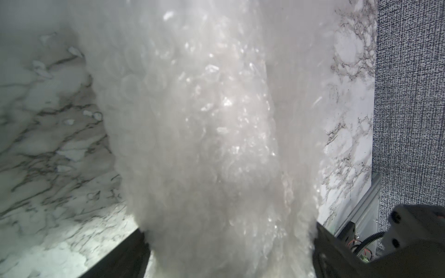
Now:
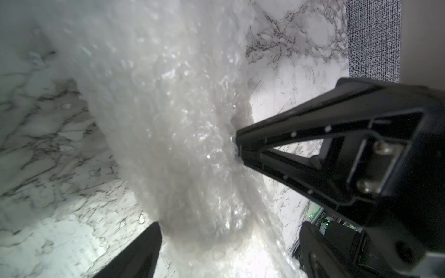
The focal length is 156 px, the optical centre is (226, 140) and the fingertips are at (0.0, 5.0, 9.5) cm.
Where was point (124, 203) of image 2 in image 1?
[122, 229]
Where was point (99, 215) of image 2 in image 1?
[94, 243]
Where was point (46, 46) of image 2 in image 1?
[55, 54]
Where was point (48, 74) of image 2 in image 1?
[52, 86]
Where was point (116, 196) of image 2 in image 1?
[115, 222]
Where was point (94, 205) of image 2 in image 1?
[90, 232]
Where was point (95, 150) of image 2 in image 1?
[97, 171]
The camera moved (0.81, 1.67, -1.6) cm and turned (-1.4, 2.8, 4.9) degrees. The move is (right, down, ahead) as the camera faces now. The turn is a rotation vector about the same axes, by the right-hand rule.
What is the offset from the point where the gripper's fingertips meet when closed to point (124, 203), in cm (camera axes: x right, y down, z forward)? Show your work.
Match in image 1: (122, 229)
Lens distortion: small
Without the rotation = (122, 229) rotated by (1.4, -2.8, -4.9) degrees = (120, 236)
Shift in y = 236 − 203 = 33 px
Pixels from centre = 236 − 140 = 96 px
Depth = (focal length × move down − pixels from centre × move ahead) ÷ shift = (156 × 1.67 − 96 × (-1.6)) ÷ 33 = (260.52 − (-153.6)) ÷ 33 = 414.12 ÷ 33 = 12.5 cm
Right of the camera ≈ -8.2 cm
Down from the camera ≈ 4.7 cm
Offset = (right, down, depth) − fingertips = (-8.2, 4.7, 12.5) − (0.0, 5.0, 9.5) = (-8.2, -0.3, 3.0) cm
Would closing now pinch that exact spot? no
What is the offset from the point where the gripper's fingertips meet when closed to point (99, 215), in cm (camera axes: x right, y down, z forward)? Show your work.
Match in image 1: (94, 243)
Lens distortion: small
Without the rotation = (94, 243) rotated by (1.4, -2.8, -4.9) degrees = (92, 253)
Shift in y = 253 − 215 = 38 px
Pixels from centre = 253 − 140 = 113 px
Depth = (focal length × move down − pixels from centre × move ahead) ÷ shift = (156 × 1.67 − 113 × (-1.6)) ÷ 38 = (260.52 − (-180.8)) ÷ 38 = 441.32 ÷ 38 = 11.6 cm
Right of the camera ≈ -9.5 cm
Down from the camera ≈ 5.2 cm
Offset = (right, down, depth) − fingertips = (-9.5, 5.2, 11.6) − (0.0, 5.0, 9.5) = (-9.5, 0.2, 2.1) cm
Would closing now pinch that exact spot? no
